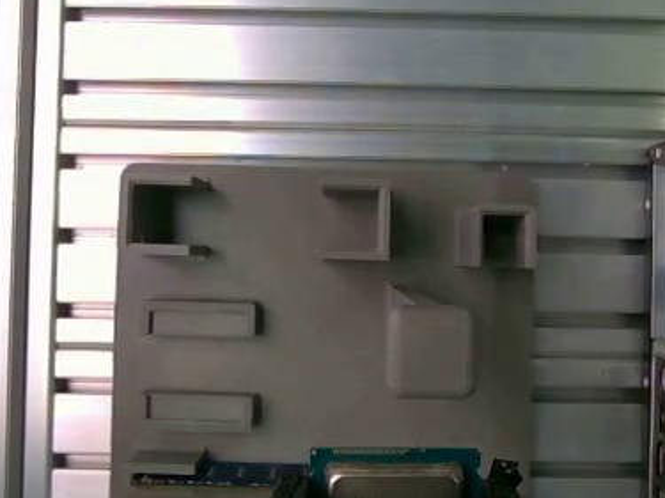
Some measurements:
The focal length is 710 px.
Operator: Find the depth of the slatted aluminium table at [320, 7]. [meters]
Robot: roughly 0.377 m
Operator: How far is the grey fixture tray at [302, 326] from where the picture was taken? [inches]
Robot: roughly 14.6 in
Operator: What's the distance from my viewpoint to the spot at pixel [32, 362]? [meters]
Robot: roughly 0.380 m
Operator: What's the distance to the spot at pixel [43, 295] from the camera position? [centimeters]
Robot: roughly 38.0 cm
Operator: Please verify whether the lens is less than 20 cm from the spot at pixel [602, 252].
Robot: no
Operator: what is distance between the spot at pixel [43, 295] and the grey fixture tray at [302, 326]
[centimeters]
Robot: roughly 14.0 cm
